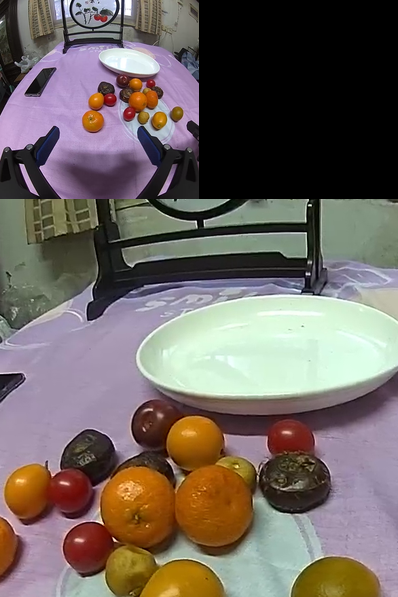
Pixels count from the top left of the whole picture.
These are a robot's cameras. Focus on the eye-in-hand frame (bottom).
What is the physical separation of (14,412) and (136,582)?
0.982 ft

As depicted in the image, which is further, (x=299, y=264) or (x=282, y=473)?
(x=299, y=264)

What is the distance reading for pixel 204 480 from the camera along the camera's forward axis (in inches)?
8.73

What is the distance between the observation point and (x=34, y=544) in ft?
0.839

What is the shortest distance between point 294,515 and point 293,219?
110.4 centimetres

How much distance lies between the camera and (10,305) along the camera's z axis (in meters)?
1.607

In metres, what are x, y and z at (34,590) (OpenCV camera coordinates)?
(-0.107, 0.106, 0.222)

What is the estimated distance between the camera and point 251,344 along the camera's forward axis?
0.446 meters

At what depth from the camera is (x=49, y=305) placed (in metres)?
1.585

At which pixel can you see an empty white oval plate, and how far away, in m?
[276,352], 0.421 m

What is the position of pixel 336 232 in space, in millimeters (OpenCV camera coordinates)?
(360, -497, 1111)

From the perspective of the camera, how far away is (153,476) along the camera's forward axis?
0.233 meters

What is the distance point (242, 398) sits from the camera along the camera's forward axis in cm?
28.9

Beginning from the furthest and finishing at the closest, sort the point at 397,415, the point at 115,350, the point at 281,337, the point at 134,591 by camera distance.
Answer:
1. the point at 115,350
2. the point at 281,337
3. the point at 397,415
4. the point at 134,591

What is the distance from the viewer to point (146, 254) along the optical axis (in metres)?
1.369

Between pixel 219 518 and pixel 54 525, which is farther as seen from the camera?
pixel 54 525

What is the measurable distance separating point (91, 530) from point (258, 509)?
101 millimetres

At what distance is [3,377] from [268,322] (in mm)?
338
